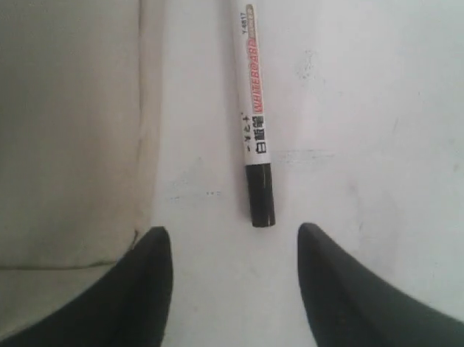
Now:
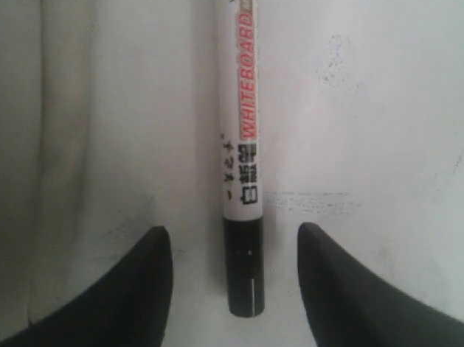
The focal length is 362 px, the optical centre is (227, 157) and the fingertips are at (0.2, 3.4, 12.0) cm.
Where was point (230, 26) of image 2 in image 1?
[243, 47]
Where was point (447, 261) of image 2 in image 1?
[396, 192]
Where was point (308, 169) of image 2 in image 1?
[297, 134]
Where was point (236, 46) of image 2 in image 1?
[247, 58]
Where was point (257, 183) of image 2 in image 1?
[265, 140]
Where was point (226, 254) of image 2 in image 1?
[248, 188]
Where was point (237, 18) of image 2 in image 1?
[247, 43]
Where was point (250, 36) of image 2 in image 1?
[255, 52]
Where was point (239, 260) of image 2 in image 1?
[257, 189]
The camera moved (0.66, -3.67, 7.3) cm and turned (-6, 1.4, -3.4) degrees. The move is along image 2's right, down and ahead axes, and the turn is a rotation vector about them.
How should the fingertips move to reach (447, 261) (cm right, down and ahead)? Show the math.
Same point in image 1: (396, 192)
Lens distortion: small
Without the rotation = (396, 192) rotated by (6, -1.4, 3.4) degrees = (383, 163)
Disparity in y = 163 - 261 = -98 px
Pixels from centre = 163 - 157 = 6 px
Depth = (focal length × move down - pixels from centre × move ahead) / disparity = (362 × (-3.67) - 6 × 7.3) / (-98) = (-1328.54 - 43.8) / (-98) = -1372.34 / (-98) = 14.0 cm
Right of the camera ≈ 8.4 cm
Down from the camera ≈ 3.9 cm
Offset = (right, down, depth) - fingertips = (8.4, 3.9, 14.0) - (0.2, 3.4, 12.0) = (8.2, 0.5, 2.0) cm
Between the fingers? no
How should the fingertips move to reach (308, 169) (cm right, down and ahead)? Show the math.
Same point in image 1: (297, 134)
Lens distortion: small
Without the rotation = (297, 134) rotated by (6, -1.4, 3.4) degrees = (291, 100)
Disparity in y = 100 - 169 = -69 px
Pixels from centre = 100 - 157 = -57 px
Depth = (focal length × move down - pixels from centre × move ahead) / disparity = (362 × (-3.67) - (-57) × 7.3) / (-69) = (-1328.54 - (-416.1)) / (-69) = -912.44 / (-69) = 13.2 cm
Right of the camera = (x - centre x) × depth / focal length = (308 - 227) × 13.2 / 362 = 3.0 cm
Down from the camera = (y - centre y) × depth / focal length = (169 - 157) × 13.2 / 362 = 0.4 cm
Offset = (right, down, depth) - fingertips = (3.0, 0.4, 13.2) - (0.2, 3.4, 12.0) = (2.8, -3.0, 1.2) cm
Between the fingers? no
